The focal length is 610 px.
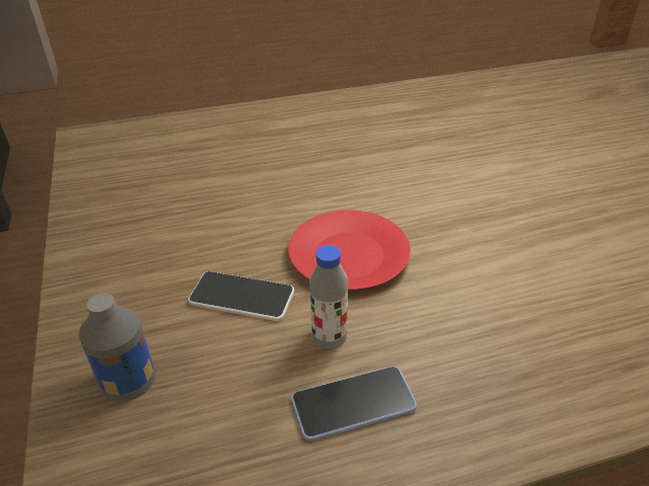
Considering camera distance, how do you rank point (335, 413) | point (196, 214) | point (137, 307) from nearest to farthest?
point (335, 413)
point (137, 307)
point (196, 214)

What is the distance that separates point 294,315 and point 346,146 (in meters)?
0.473

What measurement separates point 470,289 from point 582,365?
0.621ft

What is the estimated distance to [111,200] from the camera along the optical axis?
1.086 meters

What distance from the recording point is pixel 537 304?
876 millimetres

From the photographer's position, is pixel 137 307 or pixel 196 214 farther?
pixel 196 214

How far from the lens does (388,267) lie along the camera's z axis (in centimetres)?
92.4

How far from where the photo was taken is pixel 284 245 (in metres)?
0.986

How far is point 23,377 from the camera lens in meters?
1.694

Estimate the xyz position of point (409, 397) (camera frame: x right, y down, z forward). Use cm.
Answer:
(10.5, 19.1, 74.6)

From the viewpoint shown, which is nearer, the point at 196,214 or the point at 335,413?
the point at 335,413

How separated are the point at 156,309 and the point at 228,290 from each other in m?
0.106

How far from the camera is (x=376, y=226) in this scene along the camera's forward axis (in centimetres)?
100.0

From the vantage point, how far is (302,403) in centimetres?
74.2

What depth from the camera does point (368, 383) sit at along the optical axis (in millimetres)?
763

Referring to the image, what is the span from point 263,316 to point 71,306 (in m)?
0.282

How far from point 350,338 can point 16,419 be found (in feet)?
3.851

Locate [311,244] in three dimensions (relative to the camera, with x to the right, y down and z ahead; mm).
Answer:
(-20, 2, 975)

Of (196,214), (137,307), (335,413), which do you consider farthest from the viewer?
(196,214)

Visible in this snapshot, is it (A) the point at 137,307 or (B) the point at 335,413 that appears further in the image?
(A) the point at 137,307

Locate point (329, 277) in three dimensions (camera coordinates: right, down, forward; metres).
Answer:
(0.006, 0.043, 0.744)

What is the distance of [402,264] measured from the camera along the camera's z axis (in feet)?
3.011

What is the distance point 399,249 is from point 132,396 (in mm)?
444
